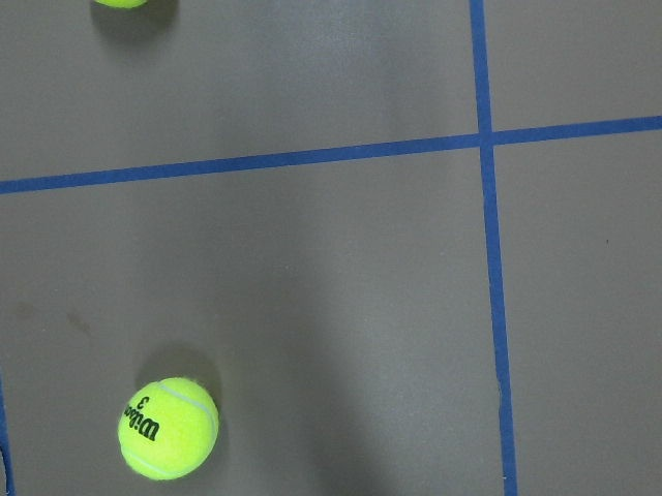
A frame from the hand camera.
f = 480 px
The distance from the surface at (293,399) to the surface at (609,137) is 311mm.
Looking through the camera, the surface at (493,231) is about 361mm away.
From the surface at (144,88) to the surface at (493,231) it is 290mm.
